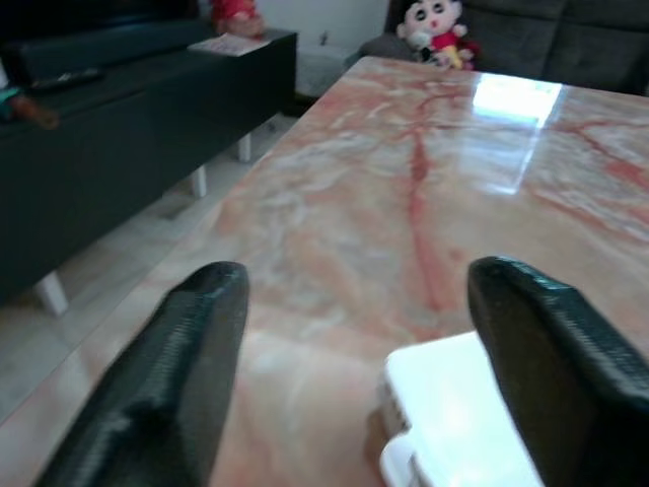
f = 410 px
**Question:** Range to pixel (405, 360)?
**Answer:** ~169 mm

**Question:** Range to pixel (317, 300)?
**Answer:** ~230 mm

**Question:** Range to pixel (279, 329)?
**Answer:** ~211 mm

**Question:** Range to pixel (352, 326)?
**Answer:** ~217 mm

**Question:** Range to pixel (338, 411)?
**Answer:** ~176 mm

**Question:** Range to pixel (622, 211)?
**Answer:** ~347 mm

